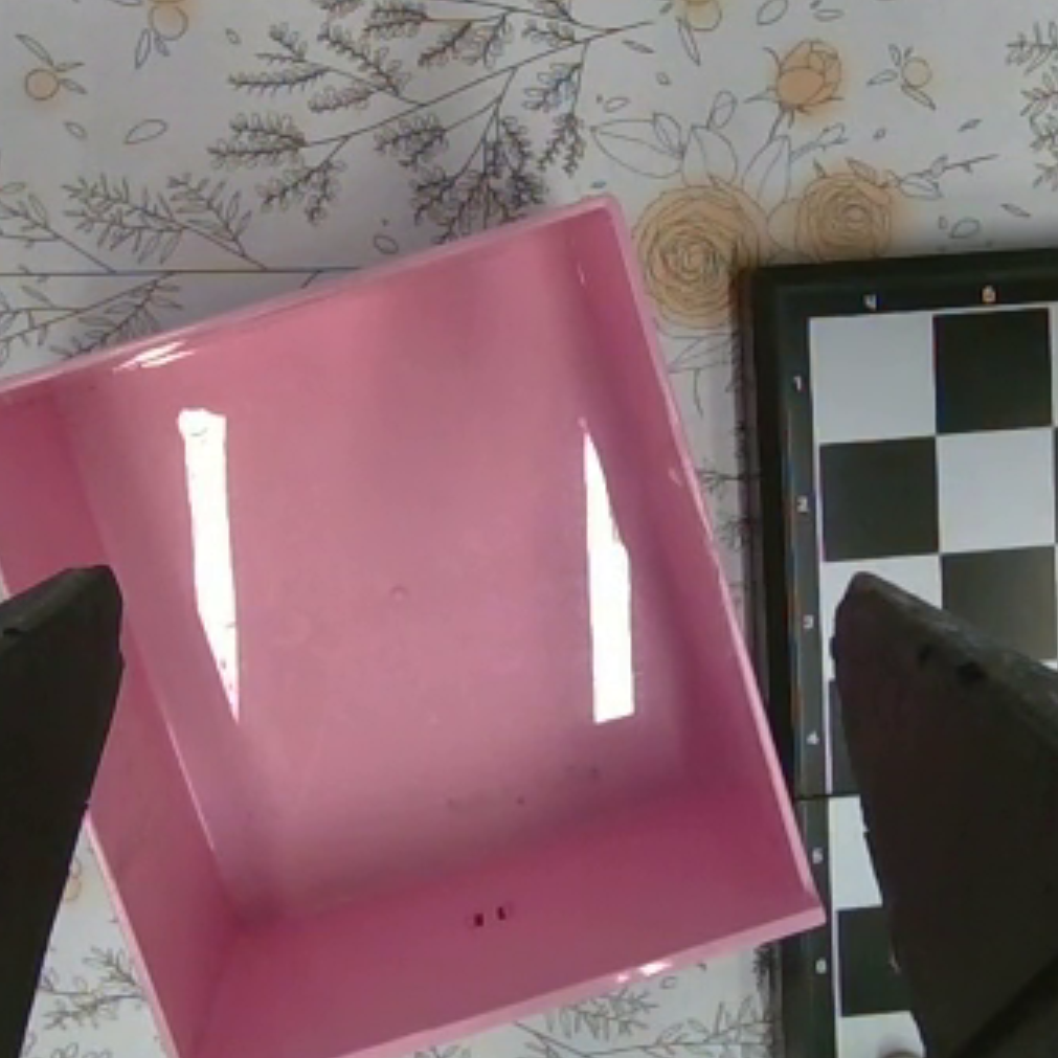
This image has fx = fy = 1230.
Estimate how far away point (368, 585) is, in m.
0.330
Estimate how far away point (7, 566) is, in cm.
26.0
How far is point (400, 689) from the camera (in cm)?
33.3
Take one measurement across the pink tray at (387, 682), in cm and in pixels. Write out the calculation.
Physical size ≈ 18.2 cm
Edge pixels: (277, 303), (501, 1023)
Apparent size = sqrt((501 - 277)^2 + (1023 - 303)^2) = 754 px
